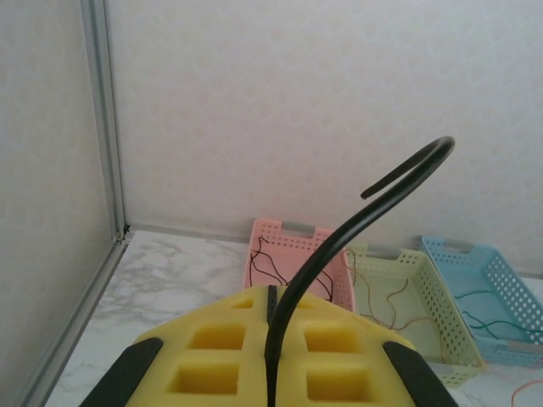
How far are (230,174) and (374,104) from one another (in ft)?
1.115

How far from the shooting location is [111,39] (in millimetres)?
599

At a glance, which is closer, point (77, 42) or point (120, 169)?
point (77, 42)

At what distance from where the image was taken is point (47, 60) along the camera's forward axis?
0.473m

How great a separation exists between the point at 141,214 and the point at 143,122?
25.2cm

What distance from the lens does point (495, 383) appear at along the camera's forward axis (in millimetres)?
620

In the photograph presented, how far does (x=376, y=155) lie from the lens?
719 millimetres

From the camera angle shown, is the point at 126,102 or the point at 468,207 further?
the point at 468,207

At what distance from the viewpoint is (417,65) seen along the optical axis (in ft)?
1.987

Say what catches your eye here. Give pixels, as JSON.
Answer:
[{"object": "black cable", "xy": [339, 237]}]

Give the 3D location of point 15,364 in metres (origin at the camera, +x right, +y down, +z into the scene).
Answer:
(-0.382, 0.242, 0.492)

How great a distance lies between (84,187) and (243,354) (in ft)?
2.253

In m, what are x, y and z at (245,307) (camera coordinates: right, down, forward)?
(-0.006, 0.025, 0.080)

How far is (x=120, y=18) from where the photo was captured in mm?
580

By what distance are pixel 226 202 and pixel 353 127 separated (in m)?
0.340

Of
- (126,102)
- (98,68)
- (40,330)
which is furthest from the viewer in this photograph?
(126,102)

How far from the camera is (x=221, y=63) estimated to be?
0.615 m

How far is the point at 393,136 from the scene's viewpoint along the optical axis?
691 millimetres
